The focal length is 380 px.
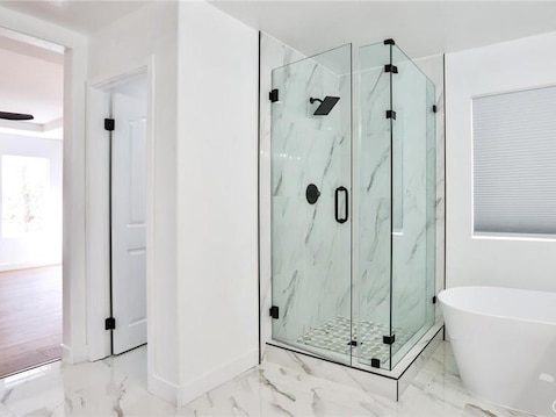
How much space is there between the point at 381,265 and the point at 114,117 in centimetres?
227

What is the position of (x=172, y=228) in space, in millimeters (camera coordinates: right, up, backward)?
(-609, -115, -2294)

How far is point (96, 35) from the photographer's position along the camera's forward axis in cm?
289

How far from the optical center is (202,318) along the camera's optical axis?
2408 mm

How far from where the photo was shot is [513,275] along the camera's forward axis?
106 inches

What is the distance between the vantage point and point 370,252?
2.48m

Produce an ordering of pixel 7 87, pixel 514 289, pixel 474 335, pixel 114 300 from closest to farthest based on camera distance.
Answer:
1. pixel 474 335
2. pixel 514 289
3. pixel 114 300
4. pixel 7 87

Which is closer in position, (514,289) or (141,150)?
(514,289)

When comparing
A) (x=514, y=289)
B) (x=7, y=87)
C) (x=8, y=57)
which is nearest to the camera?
(x=514, y=289)

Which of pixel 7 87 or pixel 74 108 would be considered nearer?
pixel 74 108

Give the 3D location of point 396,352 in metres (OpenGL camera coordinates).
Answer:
(0.78, -0.94, -2.42)

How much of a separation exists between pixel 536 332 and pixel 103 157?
10.1ft

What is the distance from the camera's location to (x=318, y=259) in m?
3.06

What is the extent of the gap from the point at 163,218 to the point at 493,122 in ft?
8.34

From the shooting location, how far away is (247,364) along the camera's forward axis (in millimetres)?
2705

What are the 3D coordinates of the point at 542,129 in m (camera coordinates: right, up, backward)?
(1.96, 0.59, -2.64)

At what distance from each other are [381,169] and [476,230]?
3.86ft

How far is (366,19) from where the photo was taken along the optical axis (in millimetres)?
2479

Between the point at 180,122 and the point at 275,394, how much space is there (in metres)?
1.73

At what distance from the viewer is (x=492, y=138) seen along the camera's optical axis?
2.86 metres

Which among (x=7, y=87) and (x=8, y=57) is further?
(x=7, y=87)

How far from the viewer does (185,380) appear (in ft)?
7.54

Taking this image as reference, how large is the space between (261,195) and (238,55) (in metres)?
0.98
